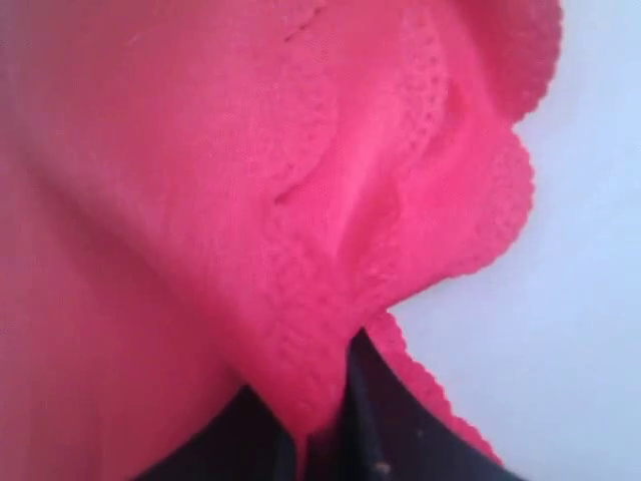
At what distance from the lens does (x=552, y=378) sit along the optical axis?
0.370 feet

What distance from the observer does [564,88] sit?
0.374 ft

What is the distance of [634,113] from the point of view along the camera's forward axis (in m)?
0.107

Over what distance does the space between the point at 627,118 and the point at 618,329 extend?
45 millimetres

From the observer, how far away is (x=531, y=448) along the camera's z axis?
114 millimetres

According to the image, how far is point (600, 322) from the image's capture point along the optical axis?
10.9 centimetres

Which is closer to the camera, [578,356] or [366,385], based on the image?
[366,385]

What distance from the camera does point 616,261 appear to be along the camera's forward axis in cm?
10.8

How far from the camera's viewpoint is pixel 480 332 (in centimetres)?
12.2

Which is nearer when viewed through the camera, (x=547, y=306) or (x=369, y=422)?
(x=369, y=422)

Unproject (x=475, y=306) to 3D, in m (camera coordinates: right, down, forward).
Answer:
(0.039, 0.021, 0.122)

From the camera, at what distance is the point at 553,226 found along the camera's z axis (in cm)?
11.4

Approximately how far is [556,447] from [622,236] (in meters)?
0.049

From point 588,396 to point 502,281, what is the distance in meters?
0.030

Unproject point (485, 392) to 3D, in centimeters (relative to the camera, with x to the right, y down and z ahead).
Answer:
(4.0, 4.1, 12.0)

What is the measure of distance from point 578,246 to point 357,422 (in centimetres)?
6.8

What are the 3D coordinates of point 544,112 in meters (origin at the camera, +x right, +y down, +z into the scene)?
(0.053, -0.025, 0.116)

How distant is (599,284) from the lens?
0.357 feet

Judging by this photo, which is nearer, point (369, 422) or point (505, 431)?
point (369, 422)

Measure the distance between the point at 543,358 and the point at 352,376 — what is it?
0.052 m
